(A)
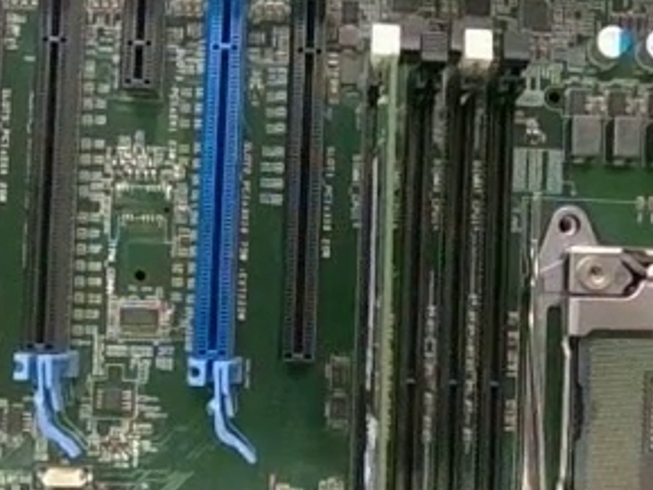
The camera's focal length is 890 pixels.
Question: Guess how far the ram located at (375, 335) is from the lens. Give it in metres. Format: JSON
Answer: {"value_m": 0.220}

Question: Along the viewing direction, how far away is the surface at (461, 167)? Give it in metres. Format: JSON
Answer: {"value_m": 0.225}

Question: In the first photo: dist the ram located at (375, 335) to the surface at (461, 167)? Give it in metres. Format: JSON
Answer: {"value_m": 0.047}

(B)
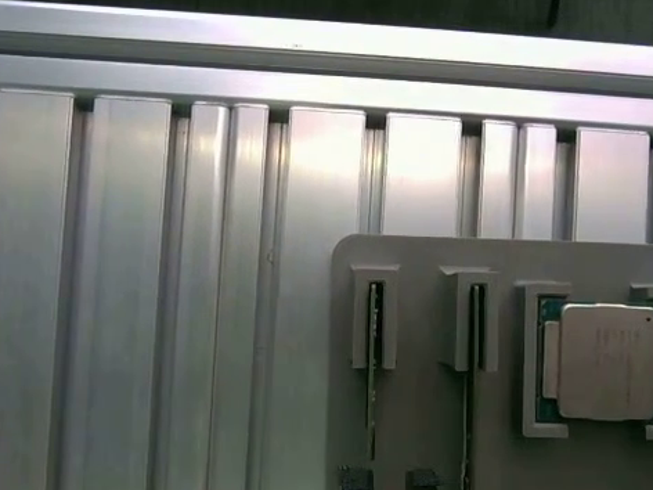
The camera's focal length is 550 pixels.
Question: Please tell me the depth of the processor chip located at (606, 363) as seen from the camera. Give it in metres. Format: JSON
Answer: {"value_m": 0.193}

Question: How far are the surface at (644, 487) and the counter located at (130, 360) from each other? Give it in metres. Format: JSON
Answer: {"value_m": 0.211}

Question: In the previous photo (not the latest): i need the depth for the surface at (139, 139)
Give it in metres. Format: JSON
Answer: {"value_m": 0.225}

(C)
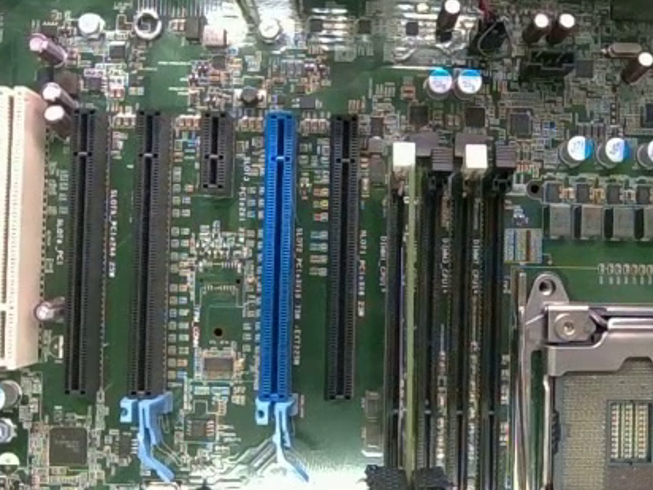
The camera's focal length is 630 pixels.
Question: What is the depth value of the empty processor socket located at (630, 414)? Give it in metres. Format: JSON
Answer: {"value_m": 0.195}

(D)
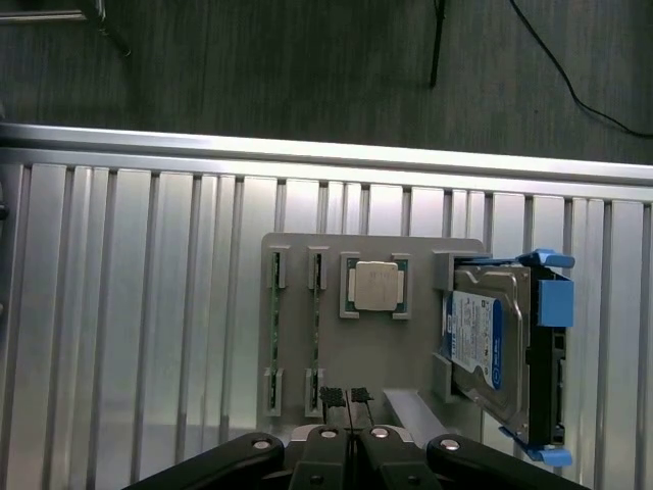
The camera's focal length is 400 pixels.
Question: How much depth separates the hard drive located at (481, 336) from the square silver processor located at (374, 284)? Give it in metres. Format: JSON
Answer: {"value_m": 0.073}

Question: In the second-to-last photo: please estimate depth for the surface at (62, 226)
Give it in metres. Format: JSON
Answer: {"value_m": 0.209}

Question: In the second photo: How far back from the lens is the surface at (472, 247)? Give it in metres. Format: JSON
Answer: {"value_m": 0.214}

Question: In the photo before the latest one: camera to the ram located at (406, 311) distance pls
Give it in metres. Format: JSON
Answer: {"value_m": 0.200}

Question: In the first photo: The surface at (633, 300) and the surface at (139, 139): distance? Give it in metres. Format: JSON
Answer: {"value_m": 0.129}

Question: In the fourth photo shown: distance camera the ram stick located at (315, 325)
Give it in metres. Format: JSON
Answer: {"value_m": 0.362}

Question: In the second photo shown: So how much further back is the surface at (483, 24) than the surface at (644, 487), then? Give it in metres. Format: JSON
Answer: {"value_m": 0.906}

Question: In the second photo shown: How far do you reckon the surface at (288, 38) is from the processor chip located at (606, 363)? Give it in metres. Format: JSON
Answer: {"value_m": 0.180}

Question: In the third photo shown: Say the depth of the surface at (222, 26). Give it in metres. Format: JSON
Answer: {"value_m": 0.210}

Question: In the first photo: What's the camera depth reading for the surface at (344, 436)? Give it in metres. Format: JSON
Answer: {"value_m": 0.220}

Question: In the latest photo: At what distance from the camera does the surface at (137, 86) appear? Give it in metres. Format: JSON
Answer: {"value_m": 1.205}

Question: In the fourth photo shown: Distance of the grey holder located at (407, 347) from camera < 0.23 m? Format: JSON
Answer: {"value": false}

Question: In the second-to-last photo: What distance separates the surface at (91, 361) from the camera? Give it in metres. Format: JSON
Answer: {"value_m": 0.205}

